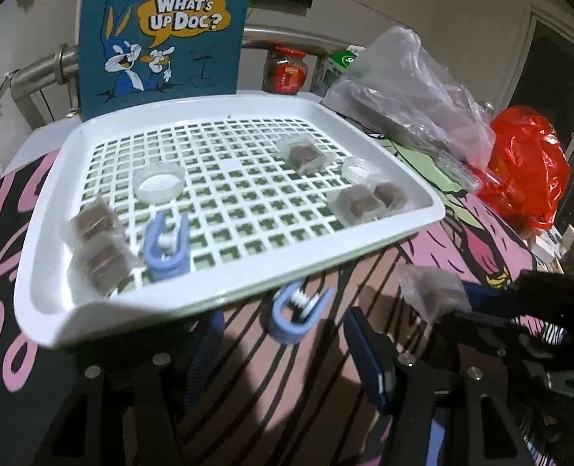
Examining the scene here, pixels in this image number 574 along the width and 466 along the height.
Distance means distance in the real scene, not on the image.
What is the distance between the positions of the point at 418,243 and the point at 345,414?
6.28 inches

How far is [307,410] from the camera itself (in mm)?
98

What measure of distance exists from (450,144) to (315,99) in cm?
29.5

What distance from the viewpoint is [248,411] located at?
0.308 feet

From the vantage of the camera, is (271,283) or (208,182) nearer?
(271,283)

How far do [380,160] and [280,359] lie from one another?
0.216 m

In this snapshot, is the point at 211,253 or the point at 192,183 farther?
the point at 192,183

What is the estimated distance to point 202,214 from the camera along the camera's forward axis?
0.159m

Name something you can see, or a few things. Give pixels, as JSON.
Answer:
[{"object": "blue clip", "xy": [297, 312]}]

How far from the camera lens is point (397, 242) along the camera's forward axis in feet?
0.645

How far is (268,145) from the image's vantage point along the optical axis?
243 mm

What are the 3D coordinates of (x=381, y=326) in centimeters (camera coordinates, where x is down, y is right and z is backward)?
(5.8, 5.9, -13.9)

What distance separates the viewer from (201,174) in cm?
19.0

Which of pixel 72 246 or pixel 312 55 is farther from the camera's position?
pixel 312 55

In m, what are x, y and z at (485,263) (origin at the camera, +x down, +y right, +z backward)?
(0.030, 0.218, -0.207)

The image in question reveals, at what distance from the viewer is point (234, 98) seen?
0.895 ft

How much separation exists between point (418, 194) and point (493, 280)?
128mm

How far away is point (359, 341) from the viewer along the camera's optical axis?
0.300 feet
